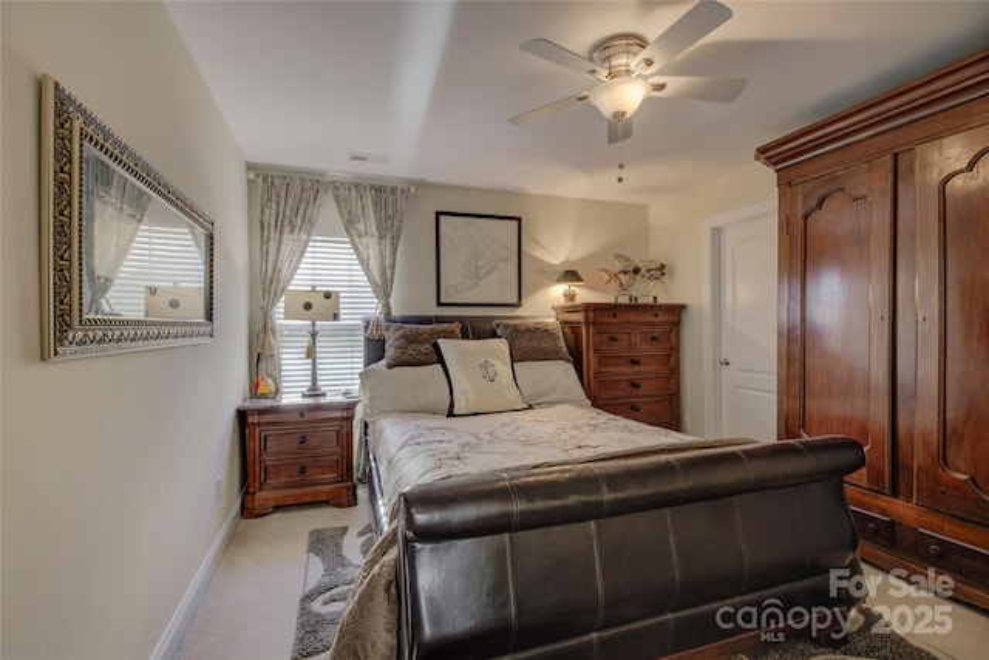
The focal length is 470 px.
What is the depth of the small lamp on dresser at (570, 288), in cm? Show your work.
Opposite edges: (569, 268), (569, 303)
Actual span ≈ 31.0 cm
Apparent span = 303 - 268 = 35 px
Distance from the camera = focal length × actual span / apparent span = 470 × 31.0 / 35 = 416.3 cm
